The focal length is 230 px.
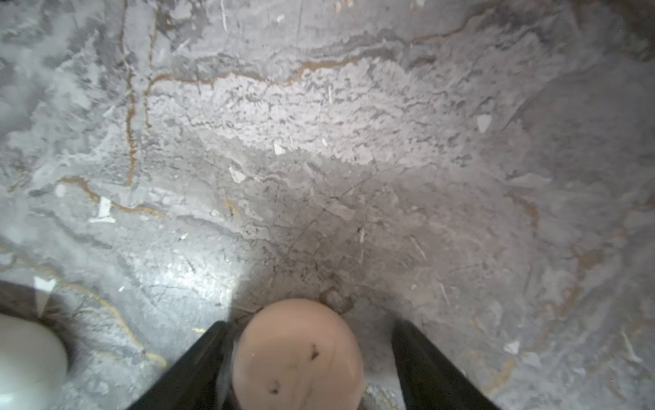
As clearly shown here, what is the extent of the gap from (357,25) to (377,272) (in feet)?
0.29

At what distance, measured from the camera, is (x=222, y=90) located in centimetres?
8.8

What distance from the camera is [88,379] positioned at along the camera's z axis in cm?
10.8

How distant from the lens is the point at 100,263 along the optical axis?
0.328 feet

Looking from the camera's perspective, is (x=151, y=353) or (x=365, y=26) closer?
(x=365, y=26)

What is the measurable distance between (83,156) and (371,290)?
5.11 inches

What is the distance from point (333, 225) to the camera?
92 millimetres

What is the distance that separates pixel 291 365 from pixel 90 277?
9.7 centimetres

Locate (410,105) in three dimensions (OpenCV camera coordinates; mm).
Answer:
(36, -34, 86)

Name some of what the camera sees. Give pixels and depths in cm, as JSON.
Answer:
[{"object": "pink case", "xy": [297, 351], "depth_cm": 7.5}]

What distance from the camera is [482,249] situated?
0.297 ft

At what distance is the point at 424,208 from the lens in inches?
3.54

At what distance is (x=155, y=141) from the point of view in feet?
0.30

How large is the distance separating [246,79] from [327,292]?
8.5cm

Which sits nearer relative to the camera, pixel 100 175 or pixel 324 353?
pixel 324 353

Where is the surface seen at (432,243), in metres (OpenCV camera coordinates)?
(0.047, 0.015, 0.091)

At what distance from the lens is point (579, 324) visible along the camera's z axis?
3.63 inches

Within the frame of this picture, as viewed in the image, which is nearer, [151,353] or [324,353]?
[324,353]
